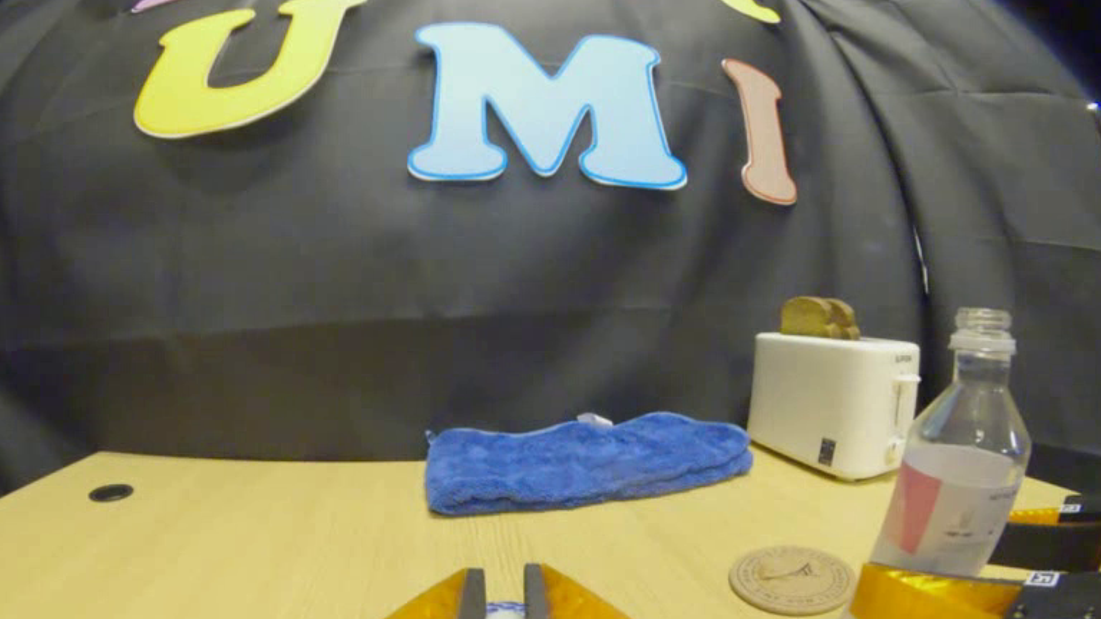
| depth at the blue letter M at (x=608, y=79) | 53.9cm |
